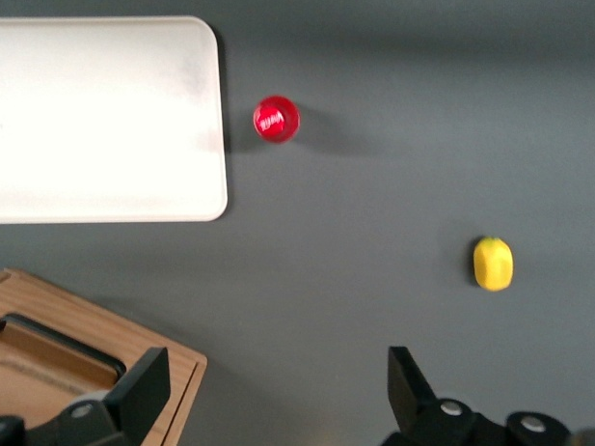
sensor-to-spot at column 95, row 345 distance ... 0.514 m
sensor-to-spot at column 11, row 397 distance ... 0.396 m
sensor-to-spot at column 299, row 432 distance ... 0.663 m
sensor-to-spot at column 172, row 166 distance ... 0.525 m
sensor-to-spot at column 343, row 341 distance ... 0.610 m
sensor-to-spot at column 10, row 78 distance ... 0.492 m
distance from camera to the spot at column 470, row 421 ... 0.090 m
